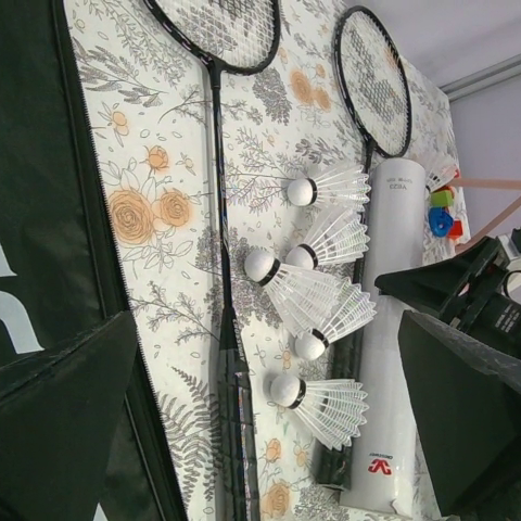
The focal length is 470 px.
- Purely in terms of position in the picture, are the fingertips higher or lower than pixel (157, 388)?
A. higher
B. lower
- A
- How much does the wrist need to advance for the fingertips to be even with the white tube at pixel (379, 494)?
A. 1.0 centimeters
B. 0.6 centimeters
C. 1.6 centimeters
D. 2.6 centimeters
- D
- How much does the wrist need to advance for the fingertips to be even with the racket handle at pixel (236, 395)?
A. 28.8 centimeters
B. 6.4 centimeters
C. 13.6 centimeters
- B
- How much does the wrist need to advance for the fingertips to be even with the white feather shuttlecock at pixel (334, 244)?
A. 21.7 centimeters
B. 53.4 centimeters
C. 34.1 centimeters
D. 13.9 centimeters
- A
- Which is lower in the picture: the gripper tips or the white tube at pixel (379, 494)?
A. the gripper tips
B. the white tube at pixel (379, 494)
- B
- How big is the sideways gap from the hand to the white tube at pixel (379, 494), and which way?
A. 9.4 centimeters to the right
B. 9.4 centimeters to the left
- A
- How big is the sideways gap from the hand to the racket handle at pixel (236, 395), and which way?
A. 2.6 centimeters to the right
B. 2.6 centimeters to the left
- B
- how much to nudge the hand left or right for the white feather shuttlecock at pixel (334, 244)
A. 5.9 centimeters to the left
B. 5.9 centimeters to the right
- B
